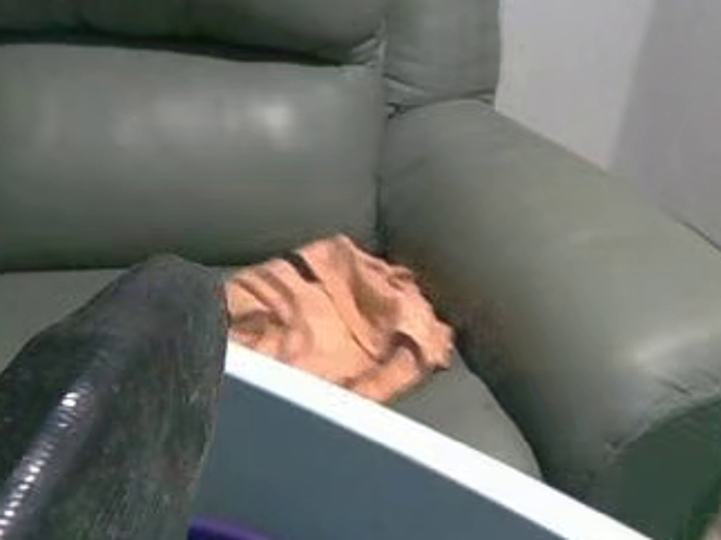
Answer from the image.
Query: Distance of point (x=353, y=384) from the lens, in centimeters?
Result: Point (x=353, y=384) has a depth from the camera of 86.5 centimeters.
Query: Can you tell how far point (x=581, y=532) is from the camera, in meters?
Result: In this image, the depth of point (x=581, y=532) is roughly 0.414 meters.
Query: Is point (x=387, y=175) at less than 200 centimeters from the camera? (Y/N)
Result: Y
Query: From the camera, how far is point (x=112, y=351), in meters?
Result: Along the camera's viewing axis, point (x=112, y=351) is 0.077 meters out.
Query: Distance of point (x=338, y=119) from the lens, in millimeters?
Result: The camera is separated from point (x=338, y=119) by 1076 millimeters.
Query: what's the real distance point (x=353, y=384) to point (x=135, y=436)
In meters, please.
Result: Taking depth into account, point (x=353, y=384) and point (x=135, y=436) are 0.796 meters apart.
